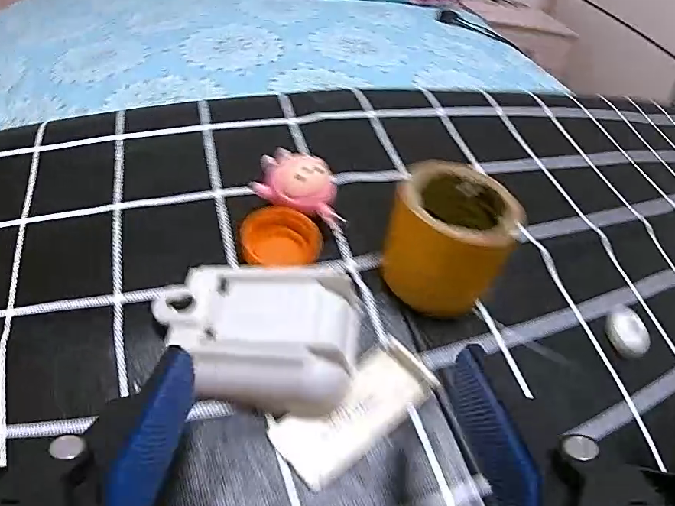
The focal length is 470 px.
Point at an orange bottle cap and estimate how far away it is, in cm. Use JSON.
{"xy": [280, 235], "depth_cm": 18.1}
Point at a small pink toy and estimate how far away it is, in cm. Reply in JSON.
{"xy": [300, 182], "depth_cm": 19.1}
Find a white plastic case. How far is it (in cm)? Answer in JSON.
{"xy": [271, 337], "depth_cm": 13.7}
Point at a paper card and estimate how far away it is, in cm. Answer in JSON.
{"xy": [352, 413], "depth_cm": 14.2}
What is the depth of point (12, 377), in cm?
13.1
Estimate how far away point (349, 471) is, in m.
0.131
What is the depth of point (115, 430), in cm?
7.9
